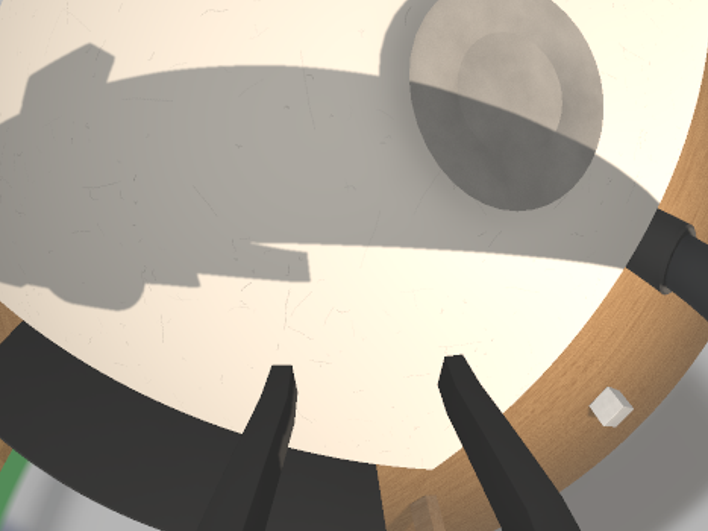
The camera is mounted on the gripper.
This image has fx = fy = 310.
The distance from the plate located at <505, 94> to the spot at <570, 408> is 86.0 inches.
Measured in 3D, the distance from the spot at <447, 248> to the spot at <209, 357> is 7.8 inches.
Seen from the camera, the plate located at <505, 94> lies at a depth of 5.8 inches.
